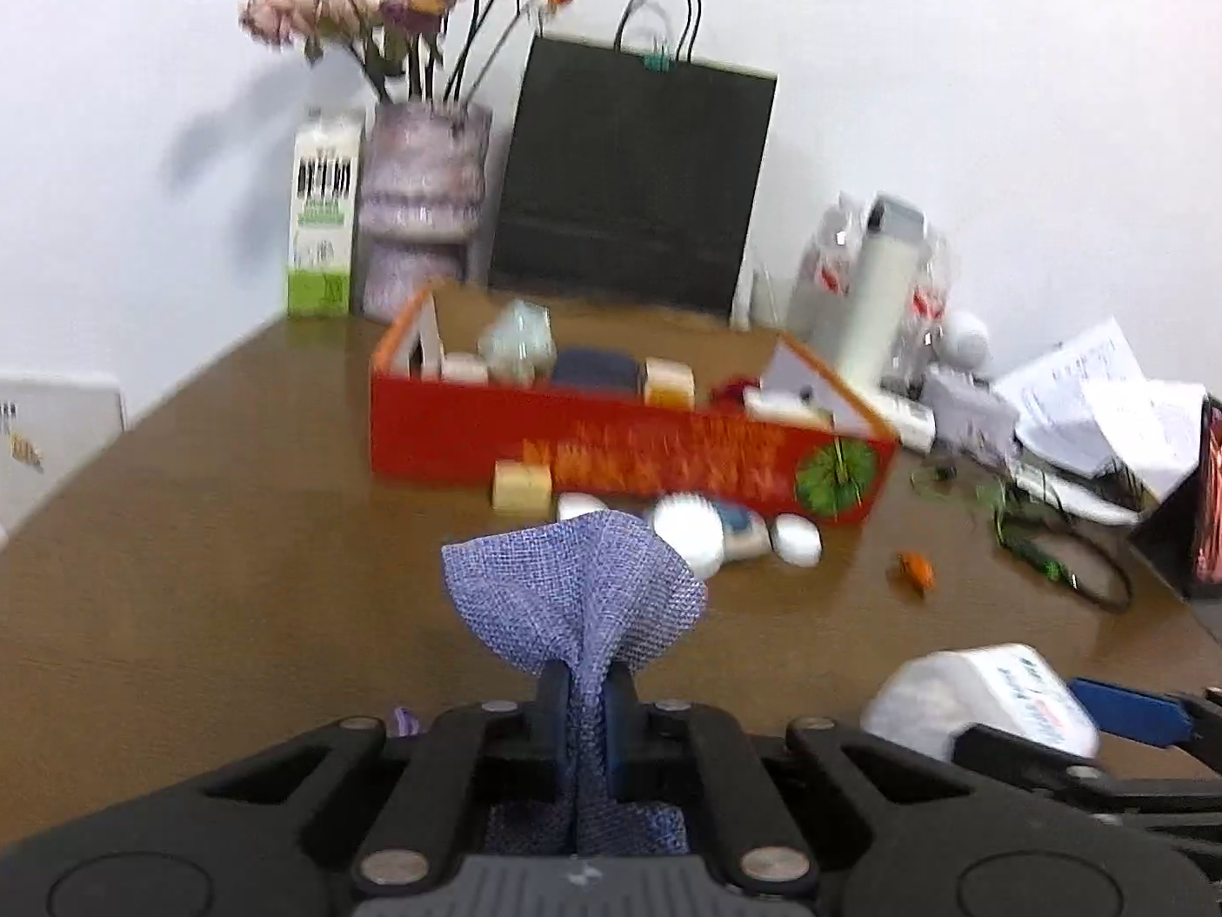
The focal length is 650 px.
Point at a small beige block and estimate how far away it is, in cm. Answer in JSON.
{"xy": [523, 486], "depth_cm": 35.5}
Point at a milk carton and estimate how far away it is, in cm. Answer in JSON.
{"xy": [330, 140], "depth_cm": 54.9}
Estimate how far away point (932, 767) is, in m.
0.077
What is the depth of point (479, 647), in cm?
26.8
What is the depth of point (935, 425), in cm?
60.0
